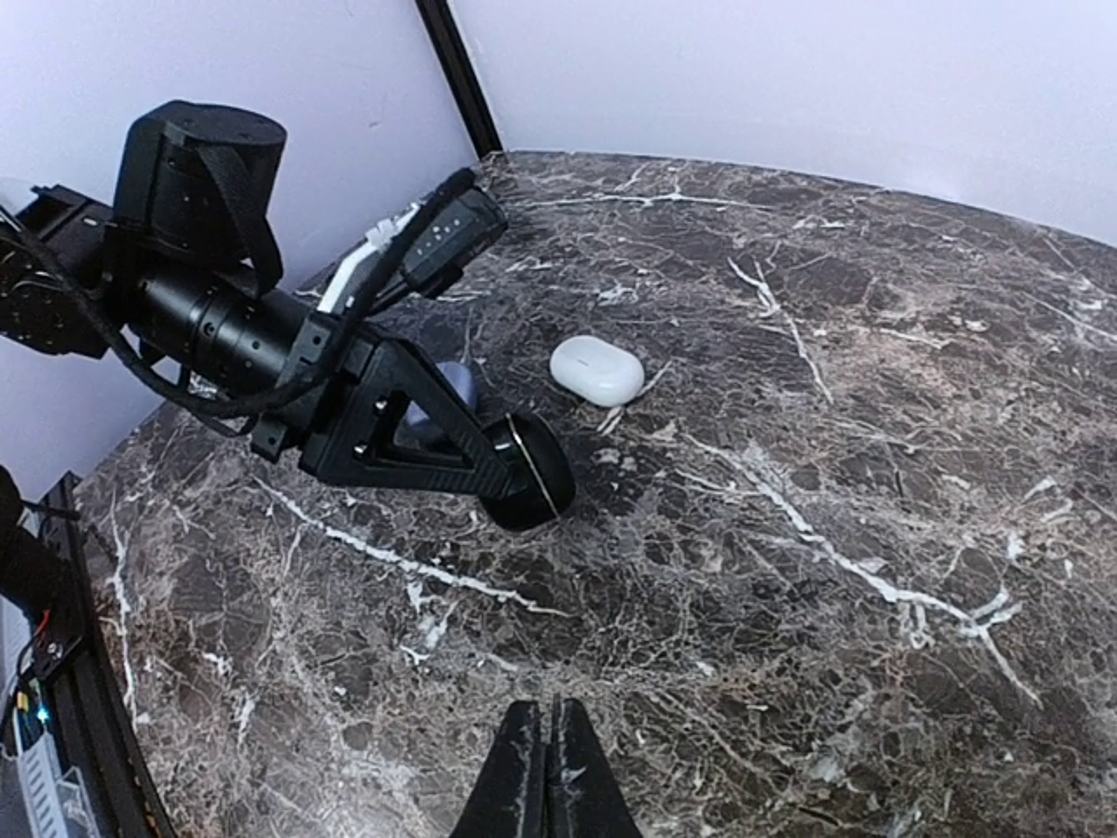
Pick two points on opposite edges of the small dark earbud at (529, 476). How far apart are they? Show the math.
Physical span ≈ 5.2 cm
Endpoints: (527, 528), (532, 417)
Apparent span = √((532 - 527)² + (528 - 417)²) = 111 px
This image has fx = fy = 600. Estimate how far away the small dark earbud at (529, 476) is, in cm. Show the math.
Depth = focal length × physical span / apparent span = 600 × 5.2 / 111 = 28.1 cm
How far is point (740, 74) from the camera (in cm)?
50.2
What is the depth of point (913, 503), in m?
0.25
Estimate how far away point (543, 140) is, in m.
0.76
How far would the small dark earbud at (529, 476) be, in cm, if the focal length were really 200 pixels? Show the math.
Depth = focal length × physical span / apparent span = 200 × 5.2 / 111 = 9.4 cm
